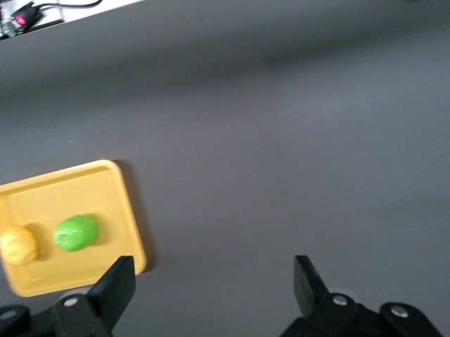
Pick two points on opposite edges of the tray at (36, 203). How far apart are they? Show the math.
True size ≈ 26.3 cm
Opposite edges: (51, 173), (80, 286)
Size in pixels = sqrt((80 - 51)^2 + (286 - 173)^2) = 117 px
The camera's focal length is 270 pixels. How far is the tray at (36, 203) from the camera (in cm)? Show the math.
Distance from the camera = focal length * true size / size in pixels = 270 * 26.3 / 117 = 60.7 cm
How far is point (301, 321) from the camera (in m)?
0.087
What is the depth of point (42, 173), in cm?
61.3
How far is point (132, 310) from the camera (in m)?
0.633
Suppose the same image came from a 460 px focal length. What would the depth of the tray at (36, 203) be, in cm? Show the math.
Distance from the camera = focal length * true size / size in pixels = 460 * 26.3 / 117 = 103.4 cm
